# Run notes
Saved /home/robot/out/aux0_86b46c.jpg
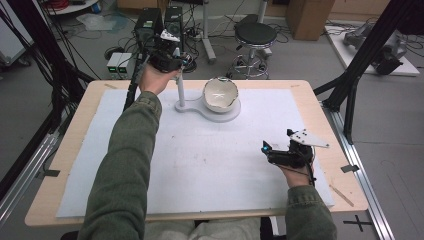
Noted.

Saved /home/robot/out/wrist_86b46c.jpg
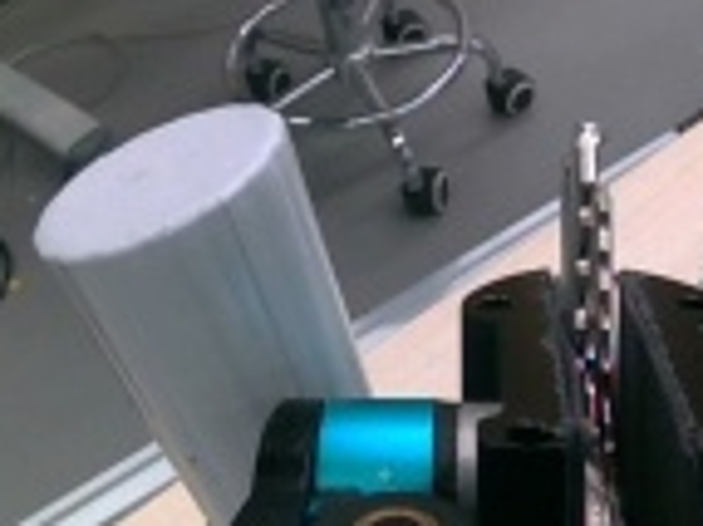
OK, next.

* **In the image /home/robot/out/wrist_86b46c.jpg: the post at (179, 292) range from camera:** 0.08 metres
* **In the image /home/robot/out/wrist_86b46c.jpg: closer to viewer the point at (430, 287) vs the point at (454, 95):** the point at (430, 287)
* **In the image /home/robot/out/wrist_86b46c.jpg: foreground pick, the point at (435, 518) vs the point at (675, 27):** the point at (435, 518)
